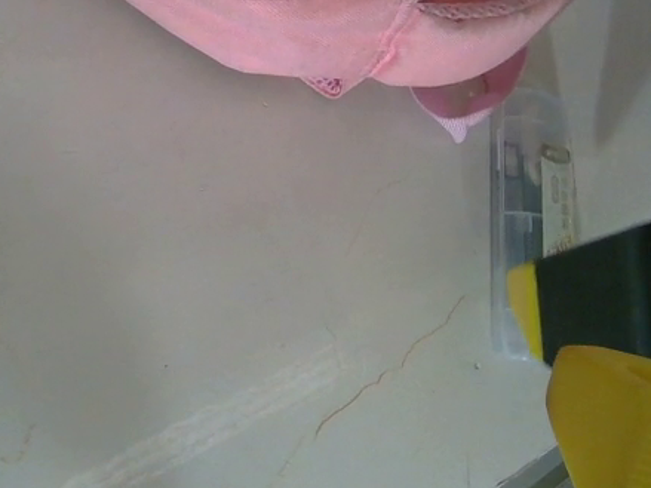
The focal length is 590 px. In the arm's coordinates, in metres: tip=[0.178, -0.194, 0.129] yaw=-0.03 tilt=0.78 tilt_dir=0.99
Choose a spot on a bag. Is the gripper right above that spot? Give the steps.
Bag: at (289, 0)
Where the gripper would land: (98, 327)
Gap right in the image ≈ 0.041 m
Gap up in the image ≈ 0.099 m
Image right, in the arm's axes = (cos(yaw), sin(yaw)) = (cos(-0.03), sin(-0.03)) = (1.000, -0.030)
Image up, in the arm's axes = (-sin(yaw), cos(yaw)) = (0.030, 1.000)
Move = gap right × image right + gap up × image up = 0.041 × (1.000, -0.030) + 0.099 × (0.030, 1.000) = (0.044, 0.098) m
Target = tip + move = (0.178, -0.194) + (0.044, 0.098) = (0.222, -0.096) m
Distance to move = √(0.044² + 0.098²) = 0.107 m
Lined up (within 0.02 m)? 0.107 ≥ 0.02, so no
